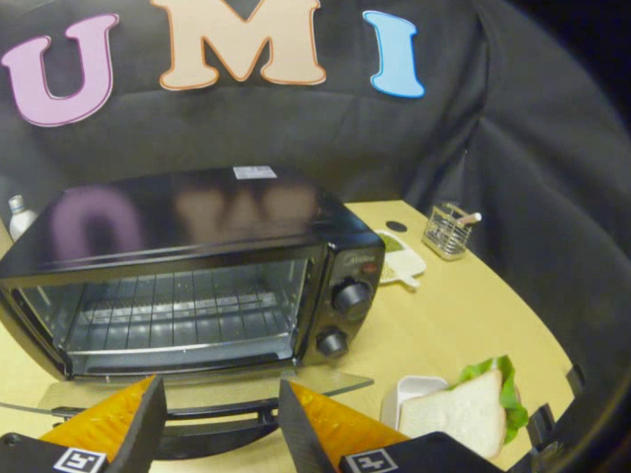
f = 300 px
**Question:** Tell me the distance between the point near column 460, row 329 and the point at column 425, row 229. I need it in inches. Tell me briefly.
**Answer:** approx 11.8in

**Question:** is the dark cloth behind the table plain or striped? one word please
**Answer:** plain

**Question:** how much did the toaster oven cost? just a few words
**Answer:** can't tell from the photo

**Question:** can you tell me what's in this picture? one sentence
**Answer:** a gripper with orange pads is in front of a black toaster oven with its door open, with a sandwich with lettuce to the right and big colorful letters on a dark cloth behind.

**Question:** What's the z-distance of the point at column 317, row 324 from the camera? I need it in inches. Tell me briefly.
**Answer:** Roughly 10.1in.

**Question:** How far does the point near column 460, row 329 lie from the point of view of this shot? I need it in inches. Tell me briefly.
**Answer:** Its depth is about 15.8in.

